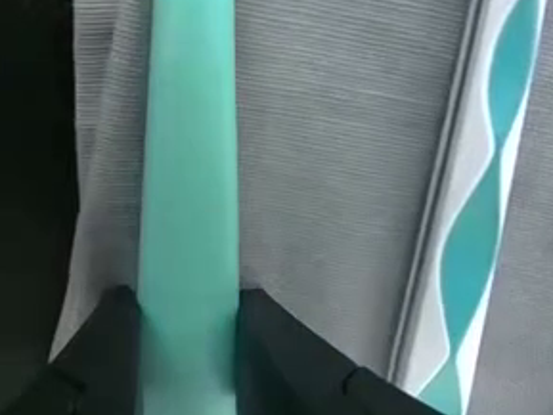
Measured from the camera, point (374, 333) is 121 mm away.
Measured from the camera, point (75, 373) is 69 mm away.
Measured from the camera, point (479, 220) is 112 mm away.
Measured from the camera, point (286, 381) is 73 mm away.
